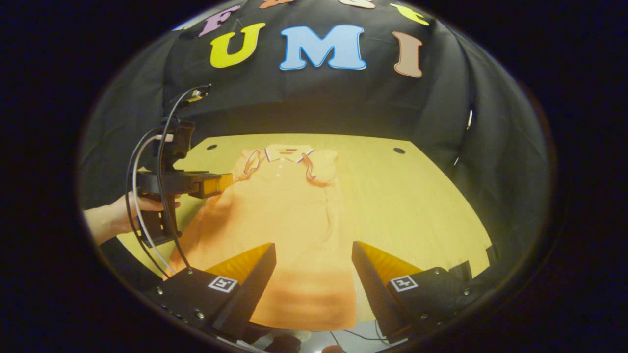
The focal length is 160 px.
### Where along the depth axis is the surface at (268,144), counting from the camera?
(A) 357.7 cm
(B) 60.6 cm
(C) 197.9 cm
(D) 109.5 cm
B

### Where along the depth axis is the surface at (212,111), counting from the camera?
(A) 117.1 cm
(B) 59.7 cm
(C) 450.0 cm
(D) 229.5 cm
B

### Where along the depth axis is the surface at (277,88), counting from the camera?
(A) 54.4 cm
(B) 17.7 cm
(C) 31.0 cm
A

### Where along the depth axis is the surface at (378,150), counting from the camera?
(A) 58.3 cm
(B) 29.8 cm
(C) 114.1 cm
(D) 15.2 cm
A

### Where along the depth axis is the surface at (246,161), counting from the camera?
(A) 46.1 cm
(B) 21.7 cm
A

